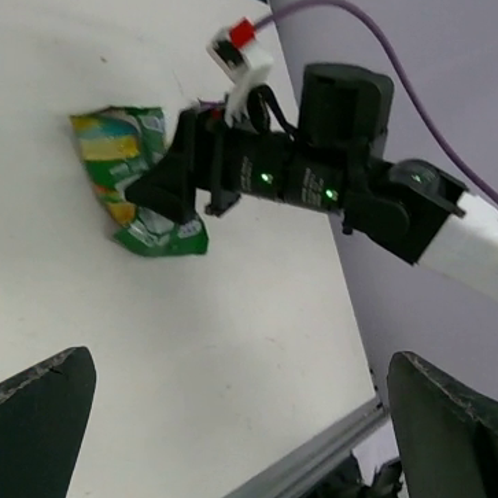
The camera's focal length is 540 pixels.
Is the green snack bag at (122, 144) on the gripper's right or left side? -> left
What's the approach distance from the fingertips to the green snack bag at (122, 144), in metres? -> 0.358
